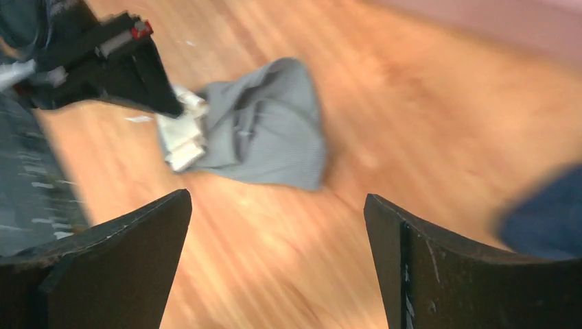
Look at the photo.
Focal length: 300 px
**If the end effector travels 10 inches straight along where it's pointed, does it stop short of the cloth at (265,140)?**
no

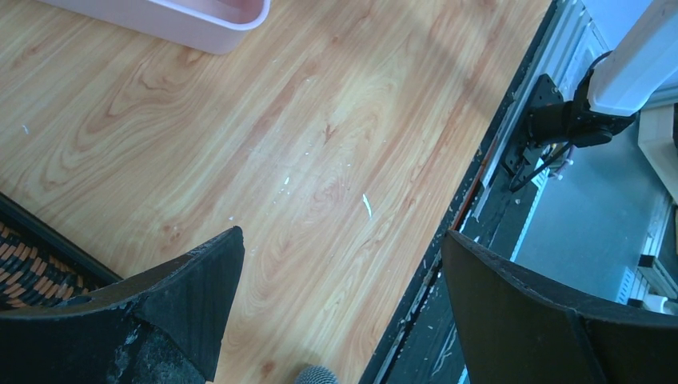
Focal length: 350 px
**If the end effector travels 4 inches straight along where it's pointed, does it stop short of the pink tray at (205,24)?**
yes

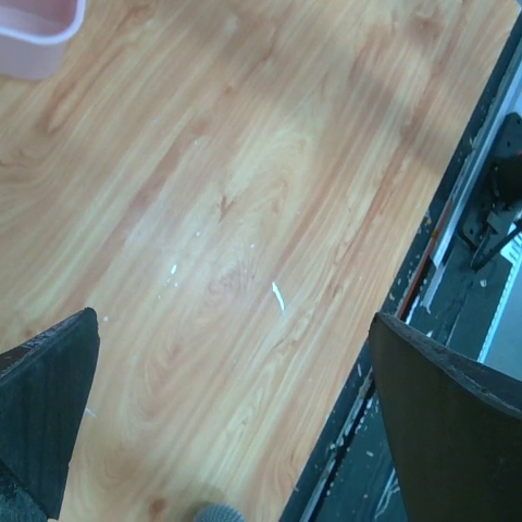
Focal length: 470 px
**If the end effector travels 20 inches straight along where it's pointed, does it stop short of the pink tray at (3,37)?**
no

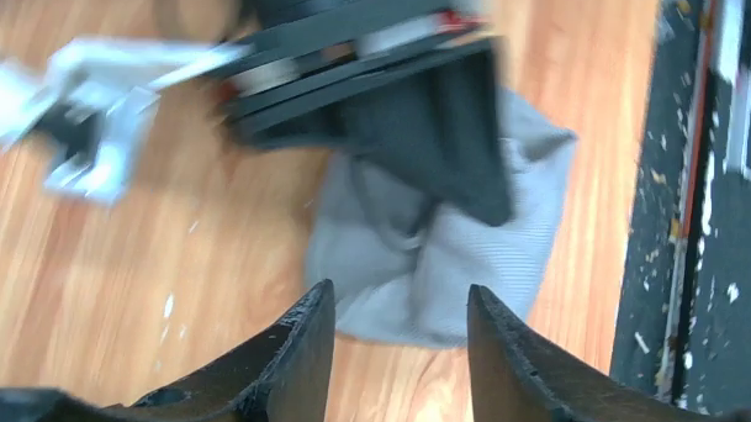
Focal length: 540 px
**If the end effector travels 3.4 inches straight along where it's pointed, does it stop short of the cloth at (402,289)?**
no

